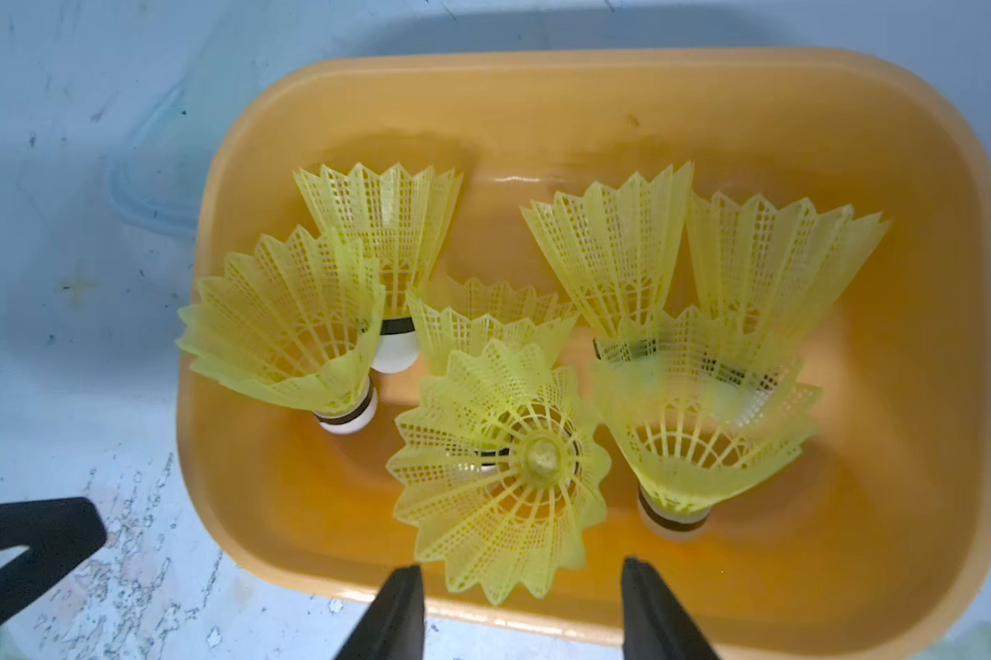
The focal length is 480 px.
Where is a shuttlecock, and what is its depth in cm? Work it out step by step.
Location: (285, 318)
Endpoints: (261, 400), (330, 237)
Size in pixels = √((330 - 261)² + (400 - 237)²) = 177 px
True size ≈ 5.8 cm
Depth = focal length × true size / size in pixels = 480 × 5.8 / 177 = 15.7 cm
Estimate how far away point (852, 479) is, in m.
0.174
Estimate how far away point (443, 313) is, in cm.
16.3
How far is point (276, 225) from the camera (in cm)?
17.9
